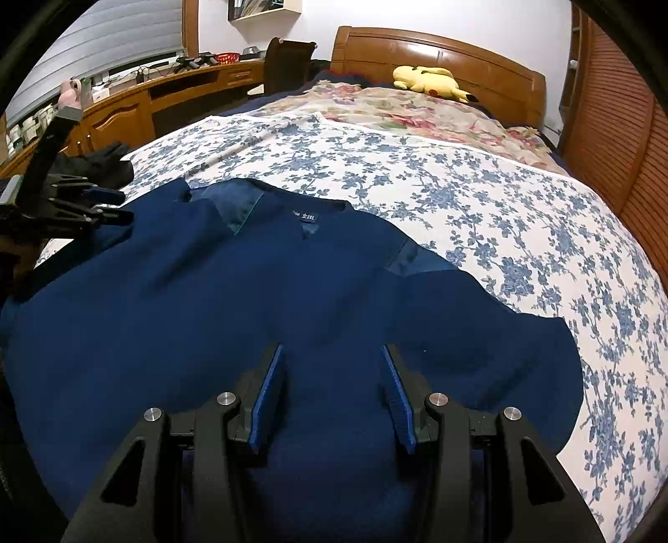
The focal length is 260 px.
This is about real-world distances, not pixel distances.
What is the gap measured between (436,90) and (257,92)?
1014mm

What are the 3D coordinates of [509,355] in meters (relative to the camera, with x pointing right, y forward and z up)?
(0.112, 0.133, -0.044)

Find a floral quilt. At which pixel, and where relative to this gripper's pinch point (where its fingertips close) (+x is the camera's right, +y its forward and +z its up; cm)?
(418, 113), offset (34.3, 71.4, 72.3)

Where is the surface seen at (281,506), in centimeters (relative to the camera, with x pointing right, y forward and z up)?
(-2.2, 8.1, -9.6)

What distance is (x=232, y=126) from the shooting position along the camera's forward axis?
59.4cm

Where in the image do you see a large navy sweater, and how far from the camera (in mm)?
(251, 301), 164 mm

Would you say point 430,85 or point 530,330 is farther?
point 430,85

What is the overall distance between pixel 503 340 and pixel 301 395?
129 mm

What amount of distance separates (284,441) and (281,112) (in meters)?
0.898

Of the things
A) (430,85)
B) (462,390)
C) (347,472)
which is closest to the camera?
(347,472)

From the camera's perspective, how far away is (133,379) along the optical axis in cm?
11.5

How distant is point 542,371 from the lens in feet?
0.407

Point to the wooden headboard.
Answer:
(459, 50)

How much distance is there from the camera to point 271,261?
7.47 inches

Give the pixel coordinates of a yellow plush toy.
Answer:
(430, 82)

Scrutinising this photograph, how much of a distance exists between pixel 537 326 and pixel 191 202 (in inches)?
12.84

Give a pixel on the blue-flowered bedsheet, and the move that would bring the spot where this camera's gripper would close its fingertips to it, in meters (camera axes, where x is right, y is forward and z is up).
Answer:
(480, 201), offset (0.223, 0.206, 0.163)

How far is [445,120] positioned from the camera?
83.1cm

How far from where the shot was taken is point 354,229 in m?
0.212

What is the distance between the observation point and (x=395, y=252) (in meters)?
0.202

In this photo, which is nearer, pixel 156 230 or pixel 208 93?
pixel 156 230

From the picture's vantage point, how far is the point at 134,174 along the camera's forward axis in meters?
0.400

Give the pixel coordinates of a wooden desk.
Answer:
(125, 113)
